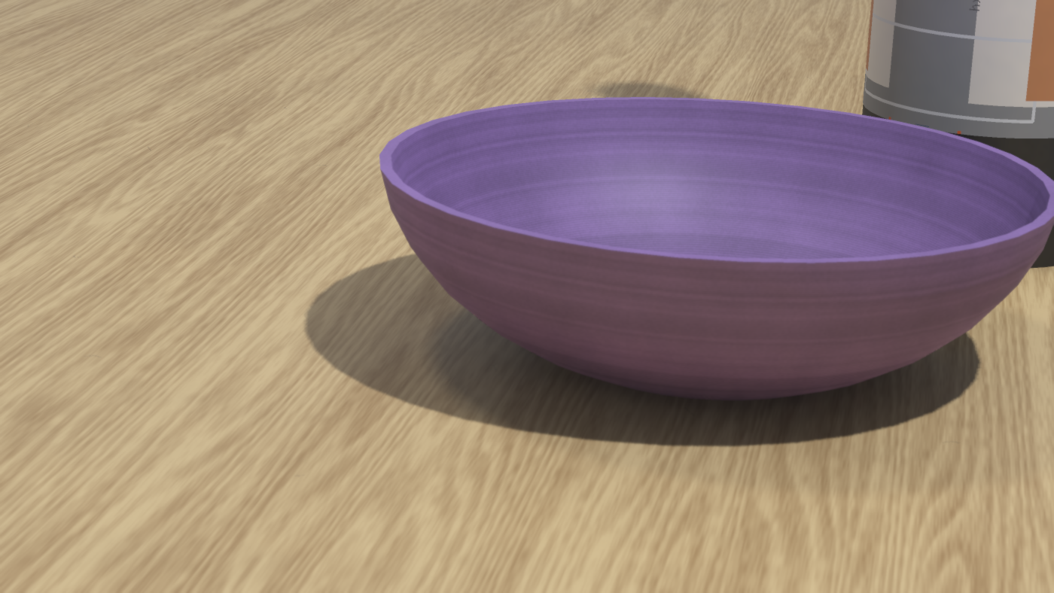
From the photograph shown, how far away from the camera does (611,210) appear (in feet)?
2.134

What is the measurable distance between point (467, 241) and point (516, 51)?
0.465 m

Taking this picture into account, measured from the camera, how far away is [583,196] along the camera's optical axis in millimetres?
649

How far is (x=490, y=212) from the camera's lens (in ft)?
2.058

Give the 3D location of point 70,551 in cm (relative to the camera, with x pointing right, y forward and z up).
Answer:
(-9.2, 45.7, -5.1)

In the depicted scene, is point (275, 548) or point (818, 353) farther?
point (818, 353)

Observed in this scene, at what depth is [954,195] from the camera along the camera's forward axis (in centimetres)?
62.2

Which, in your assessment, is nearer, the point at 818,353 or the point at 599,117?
the point at 818,353

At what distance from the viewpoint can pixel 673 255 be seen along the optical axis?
0.501m

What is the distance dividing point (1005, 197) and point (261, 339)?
0.199 meters

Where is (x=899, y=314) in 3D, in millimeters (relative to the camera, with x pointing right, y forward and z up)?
(85, 517, -4)

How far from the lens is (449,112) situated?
0.861 metres

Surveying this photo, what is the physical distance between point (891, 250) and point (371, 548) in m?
0.220

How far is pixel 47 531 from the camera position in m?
0.466

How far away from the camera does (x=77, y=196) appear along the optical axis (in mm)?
721

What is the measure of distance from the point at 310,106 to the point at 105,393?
12.97 inches

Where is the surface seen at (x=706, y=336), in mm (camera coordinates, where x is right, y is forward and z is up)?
(40, 513, -9)

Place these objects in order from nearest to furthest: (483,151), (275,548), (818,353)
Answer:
(275,548)
(818,353)
(483,151)

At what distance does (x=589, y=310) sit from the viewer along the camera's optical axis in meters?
0.516

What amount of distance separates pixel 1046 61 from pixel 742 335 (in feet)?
0.660

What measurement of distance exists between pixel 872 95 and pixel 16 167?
281 millimetres

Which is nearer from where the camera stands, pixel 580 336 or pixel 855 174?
pixel 580 336

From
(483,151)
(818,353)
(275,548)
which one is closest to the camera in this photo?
(275,548)
